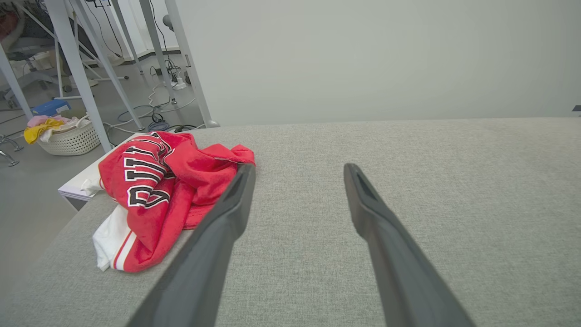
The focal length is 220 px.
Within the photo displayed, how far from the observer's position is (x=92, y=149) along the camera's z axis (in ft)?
3.648

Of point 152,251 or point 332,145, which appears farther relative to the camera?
point 332,145

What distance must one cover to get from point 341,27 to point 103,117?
65.19 inches

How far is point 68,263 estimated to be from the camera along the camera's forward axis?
0.247 meters

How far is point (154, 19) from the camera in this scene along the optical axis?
1.213 metres

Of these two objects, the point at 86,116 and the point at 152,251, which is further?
the point at 86,116

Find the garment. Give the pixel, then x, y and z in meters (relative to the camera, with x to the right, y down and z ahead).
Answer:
[158, 190], at (-0.163, 0.042, 0.272)

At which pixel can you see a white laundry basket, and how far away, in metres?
[68,136], 1.006 metres

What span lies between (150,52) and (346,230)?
3287 mm

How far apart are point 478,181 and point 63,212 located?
1228 millimetres

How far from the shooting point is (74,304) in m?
0.208

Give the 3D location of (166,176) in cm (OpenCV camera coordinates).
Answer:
(-16.6, 2.7, 29.6)

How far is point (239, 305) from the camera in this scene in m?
0.198

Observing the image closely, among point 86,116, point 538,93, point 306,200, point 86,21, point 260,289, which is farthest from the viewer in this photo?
point 86,116

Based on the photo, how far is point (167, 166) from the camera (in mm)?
289

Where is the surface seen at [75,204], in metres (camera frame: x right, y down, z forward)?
(-0.680, 0.154, 0.675)

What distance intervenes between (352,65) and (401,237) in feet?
2.004

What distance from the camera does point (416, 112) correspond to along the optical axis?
0.666m

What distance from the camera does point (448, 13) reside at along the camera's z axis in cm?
50.3
